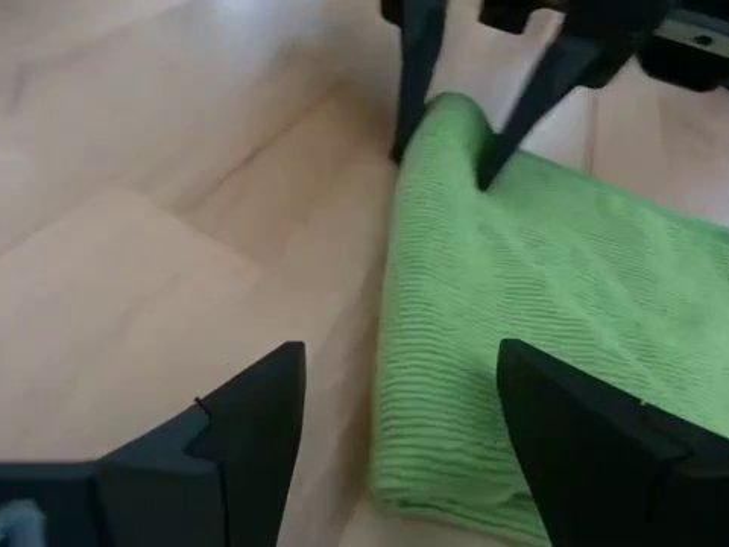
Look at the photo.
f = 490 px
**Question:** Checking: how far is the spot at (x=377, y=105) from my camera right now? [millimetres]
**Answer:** roughly 203 mm

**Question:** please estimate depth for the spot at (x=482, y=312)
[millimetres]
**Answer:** roughly 141 mm

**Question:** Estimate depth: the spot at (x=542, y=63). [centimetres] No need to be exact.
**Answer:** roughly 18 cm

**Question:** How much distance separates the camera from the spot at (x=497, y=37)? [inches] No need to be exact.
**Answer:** roughly 12 in

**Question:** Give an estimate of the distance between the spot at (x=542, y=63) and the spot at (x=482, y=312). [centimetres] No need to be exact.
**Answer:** roughly 10 cm

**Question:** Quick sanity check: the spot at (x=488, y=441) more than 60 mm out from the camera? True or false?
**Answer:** true

